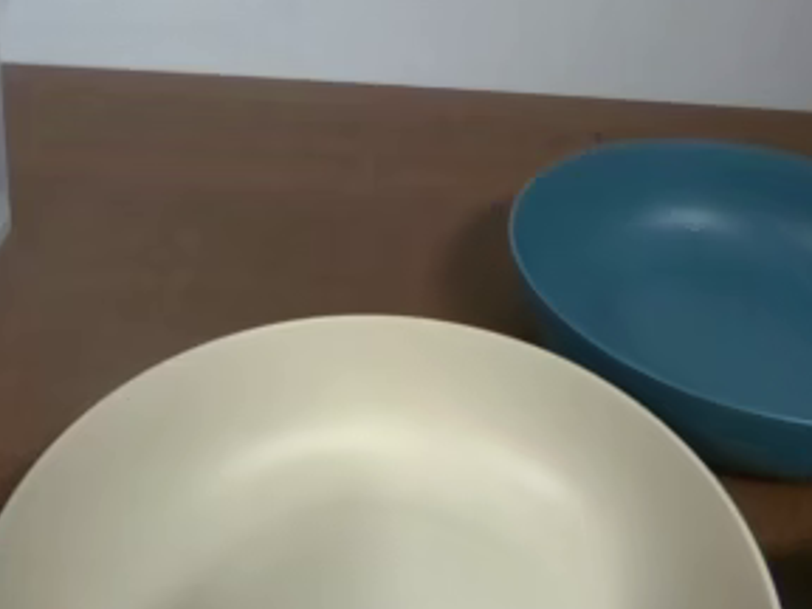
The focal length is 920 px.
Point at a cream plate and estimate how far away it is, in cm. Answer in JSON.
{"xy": [365, 508], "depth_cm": 30.9}
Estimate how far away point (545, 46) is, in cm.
60.7
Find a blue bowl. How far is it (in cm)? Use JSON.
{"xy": [754, 286], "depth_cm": 43.5}
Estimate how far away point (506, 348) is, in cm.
31.5
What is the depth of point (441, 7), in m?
0.597
